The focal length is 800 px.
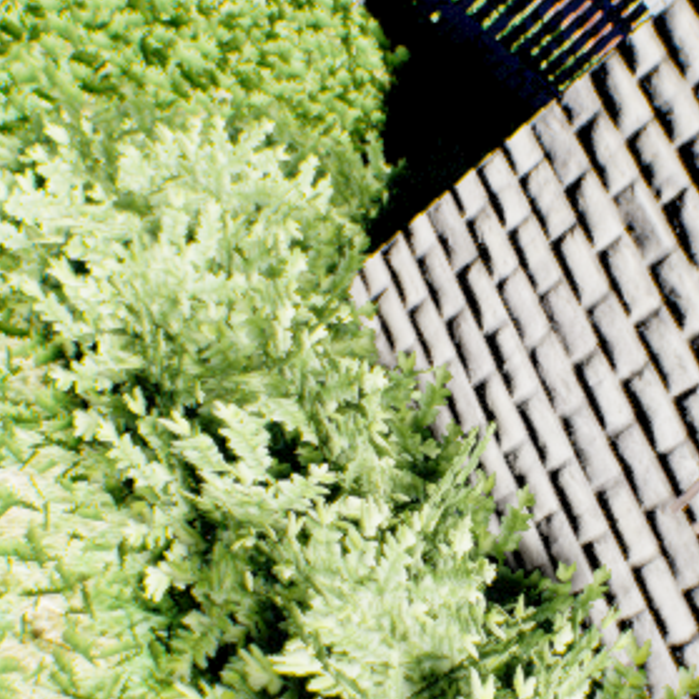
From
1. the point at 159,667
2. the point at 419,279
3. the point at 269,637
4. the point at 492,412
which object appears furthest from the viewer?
the point at 419,279

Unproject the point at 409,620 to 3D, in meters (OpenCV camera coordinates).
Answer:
(0.15, 0.68, 1.95)

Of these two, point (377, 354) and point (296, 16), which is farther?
point (296, 16)

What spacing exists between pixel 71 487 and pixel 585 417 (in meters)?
1.55

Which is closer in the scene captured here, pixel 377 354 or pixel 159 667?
pixel 159 667

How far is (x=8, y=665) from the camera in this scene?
85.1 inches

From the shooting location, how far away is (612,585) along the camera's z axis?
7.37ft

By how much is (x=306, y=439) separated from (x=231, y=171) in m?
1.17

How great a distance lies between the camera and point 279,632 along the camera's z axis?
6.90 feet

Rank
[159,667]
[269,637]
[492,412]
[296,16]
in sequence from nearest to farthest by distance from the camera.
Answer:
1. [269,637]
2. [159,667]
3. [492,412]
4. [296,16]

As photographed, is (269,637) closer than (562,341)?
Yes

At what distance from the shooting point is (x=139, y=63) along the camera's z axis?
4.20 metres

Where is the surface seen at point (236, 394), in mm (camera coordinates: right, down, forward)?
(-286, 138, 2297)

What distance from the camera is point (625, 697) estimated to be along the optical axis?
194 centimetres

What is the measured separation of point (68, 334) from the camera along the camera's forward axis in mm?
2539

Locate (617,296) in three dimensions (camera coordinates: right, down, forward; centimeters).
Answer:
(82, -16, 237)

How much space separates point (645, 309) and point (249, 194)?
1454 mm

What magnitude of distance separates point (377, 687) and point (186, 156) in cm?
194

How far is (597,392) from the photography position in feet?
7.77

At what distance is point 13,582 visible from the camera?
7.69 ft

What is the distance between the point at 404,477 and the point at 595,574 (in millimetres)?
642

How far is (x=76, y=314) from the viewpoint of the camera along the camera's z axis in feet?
8.66

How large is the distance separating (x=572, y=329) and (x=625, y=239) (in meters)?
0.31
